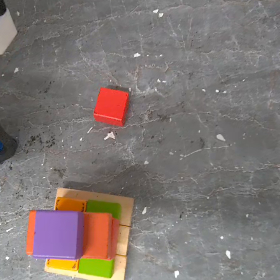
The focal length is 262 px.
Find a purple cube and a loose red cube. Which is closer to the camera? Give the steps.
Purple cube: pixel (57, 234), depth ≈ 17.1 cm
Loose red cube: pixel (111, 105), depth ≈ 26.2 cm
Compare the depths: 17.1 < 26.2
Closer: purple cube
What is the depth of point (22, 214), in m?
0.27
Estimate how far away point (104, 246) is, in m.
0.18
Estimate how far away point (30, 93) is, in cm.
29.2
